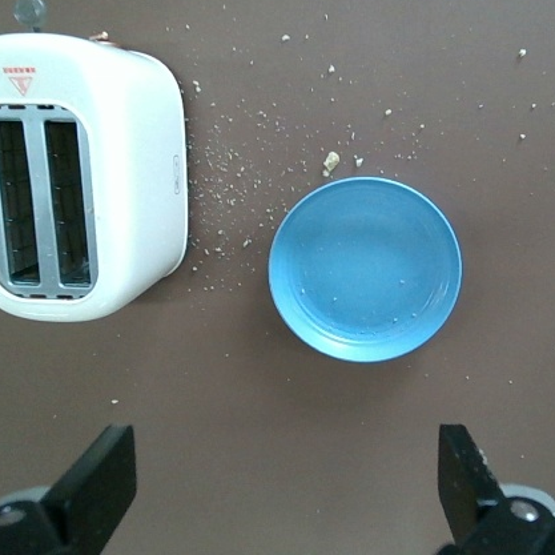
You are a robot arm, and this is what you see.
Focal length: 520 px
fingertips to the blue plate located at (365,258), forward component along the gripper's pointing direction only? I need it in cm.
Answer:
38.2
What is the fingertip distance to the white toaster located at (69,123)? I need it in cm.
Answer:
32.5
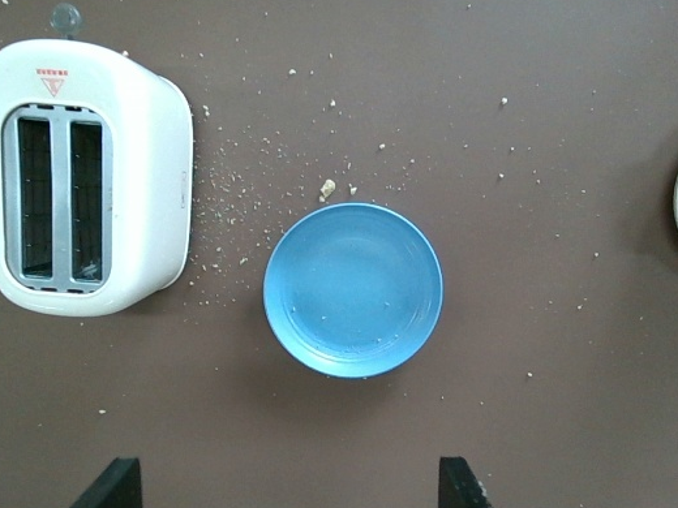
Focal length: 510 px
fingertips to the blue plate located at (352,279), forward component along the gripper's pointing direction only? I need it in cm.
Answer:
41.1
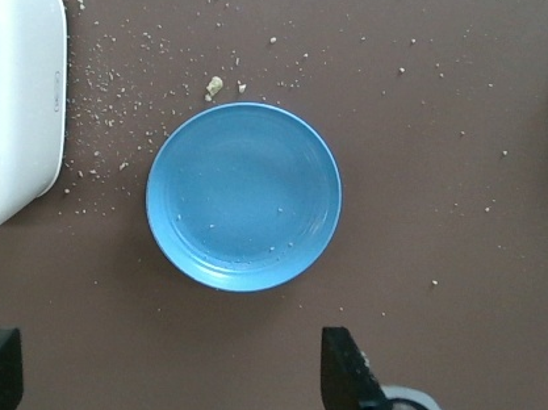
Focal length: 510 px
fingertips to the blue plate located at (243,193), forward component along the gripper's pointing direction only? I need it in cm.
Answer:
36.8
